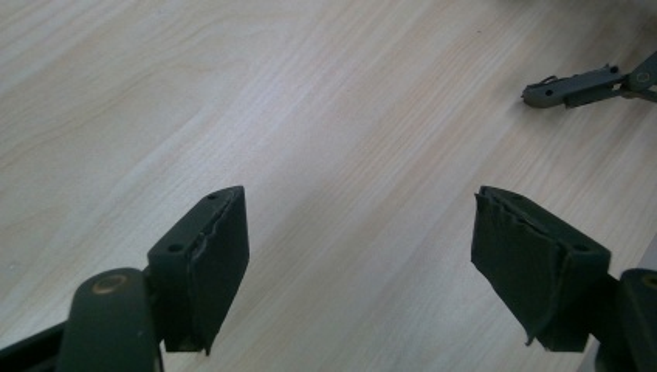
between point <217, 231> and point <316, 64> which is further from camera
Point <316, 64> is further.

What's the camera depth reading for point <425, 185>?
Approximately 17.7 cm.

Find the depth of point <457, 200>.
18.0 cm.

